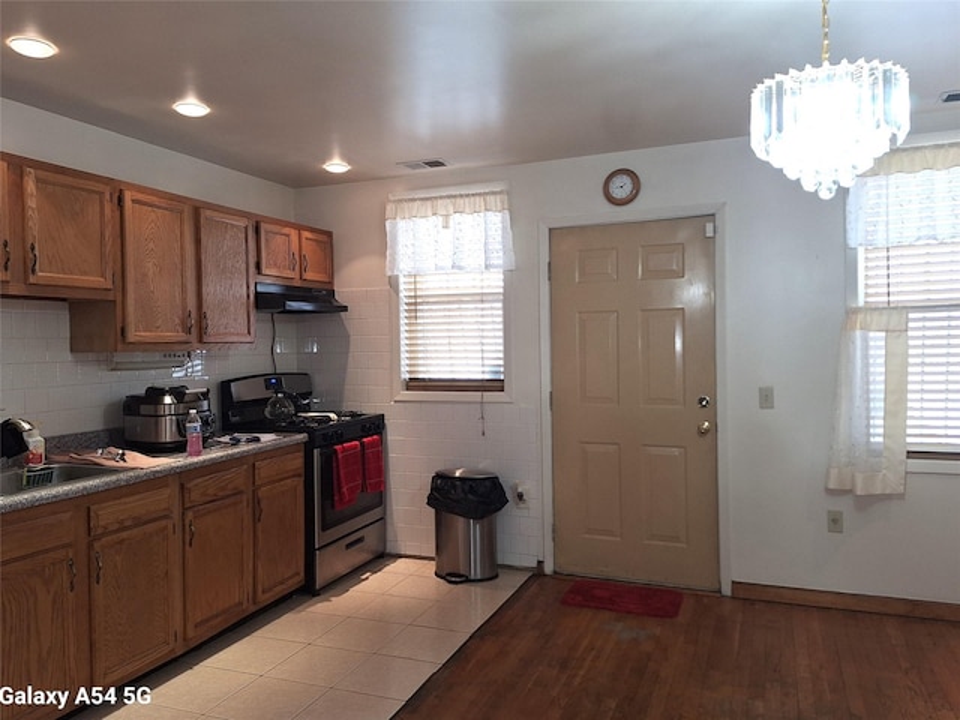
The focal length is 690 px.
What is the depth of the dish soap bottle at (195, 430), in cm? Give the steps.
Opposite edges: (193, 409), (195, 456)
True span: about 22.3 cm
Span in the image = sqrt((195 - 193)^2 + (456 - 409)^2) = 47 px
Depth = focal length * true span / span in the image = 690 * 22.3 / 47 = 327.4 cm
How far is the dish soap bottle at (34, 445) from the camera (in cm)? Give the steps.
Opposite edges: (35, 428), (35, 466)
True span: about 16.0 cm
Span in the image = 466 - 428 = 38 px
Depth = focal length * true span / span in the image = 690 * 16.0 / 38 = 290.5 cm
